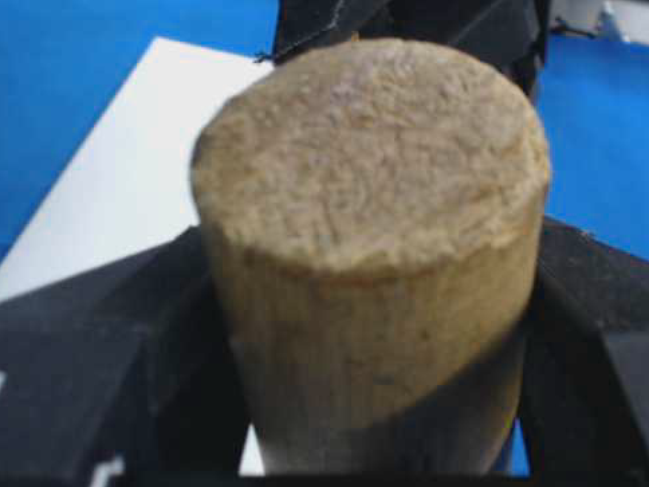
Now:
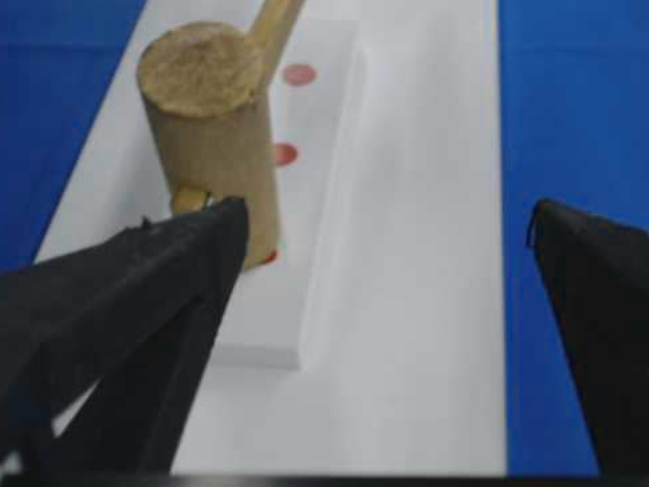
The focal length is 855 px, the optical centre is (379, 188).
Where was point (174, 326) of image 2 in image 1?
on the gripper
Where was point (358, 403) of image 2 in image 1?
out of view
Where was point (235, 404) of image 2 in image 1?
out of view
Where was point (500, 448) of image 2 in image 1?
out of view
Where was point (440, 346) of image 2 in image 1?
out of view
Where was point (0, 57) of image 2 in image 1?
out of view
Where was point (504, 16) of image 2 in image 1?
hidden
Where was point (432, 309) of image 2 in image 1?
out of view
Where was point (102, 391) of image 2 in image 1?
on the gripper
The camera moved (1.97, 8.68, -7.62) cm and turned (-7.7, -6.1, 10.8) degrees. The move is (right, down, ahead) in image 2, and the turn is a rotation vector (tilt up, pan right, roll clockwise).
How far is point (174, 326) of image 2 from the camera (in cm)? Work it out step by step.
Match in image 1: it moves with the camera, so can't triangulate
Depth by eye ≈ 14.1 cm
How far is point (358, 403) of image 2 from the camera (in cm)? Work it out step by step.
Match in image 1: out of view, so can't triangulate
Depth by eye ≈ 36.2 cm
